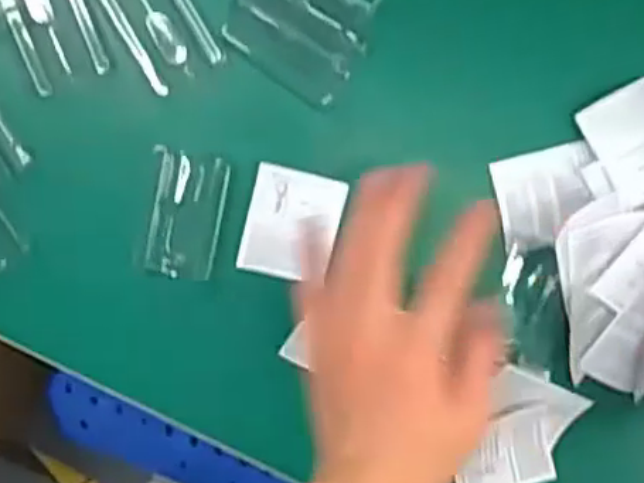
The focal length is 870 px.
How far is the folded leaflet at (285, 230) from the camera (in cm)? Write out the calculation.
Edge pixels: (305, 171), (278, 279)
Physical size ~ 6.4 cm
Apparent size = sqrt((305 - 278)**2 + (279 - 171)**2) = 111 px
Distance = focal length * physical size / apparent size = 870 * 6.4 / 111 = 50.2 cm
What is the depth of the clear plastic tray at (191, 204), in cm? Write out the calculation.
Edge pixels: (195, 155), (175, 279)
Physical size ~ 7.1 cm
Apparent size = sqrt((195 - 175)**2 + (279 - 155)**2) = 126 px
Distance = focal length * physical size / apparent size = 870 * 7.1 / 126 = 49.0 cm
